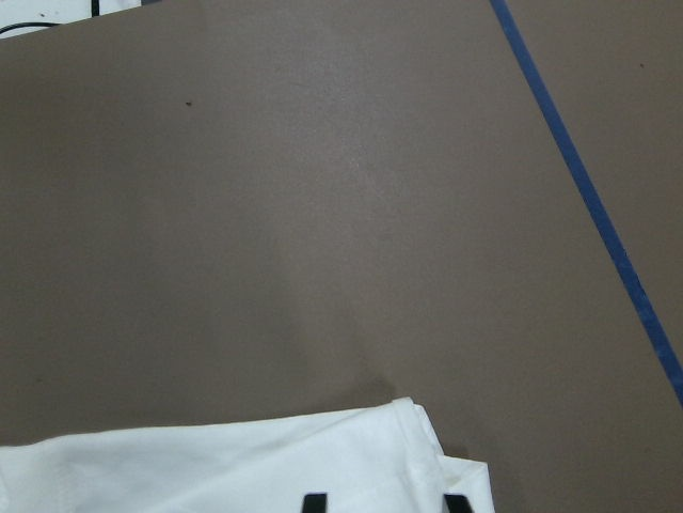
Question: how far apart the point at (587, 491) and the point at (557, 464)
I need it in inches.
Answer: 0.8in.

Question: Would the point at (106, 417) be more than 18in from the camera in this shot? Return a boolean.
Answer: False

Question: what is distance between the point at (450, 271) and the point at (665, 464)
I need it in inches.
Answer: 5.8in.

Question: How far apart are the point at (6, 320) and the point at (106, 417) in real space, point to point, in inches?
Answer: 3.0in.

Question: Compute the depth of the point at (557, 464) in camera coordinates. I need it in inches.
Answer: 10.0in.

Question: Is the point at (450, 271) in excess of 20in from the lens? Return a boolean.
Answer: False

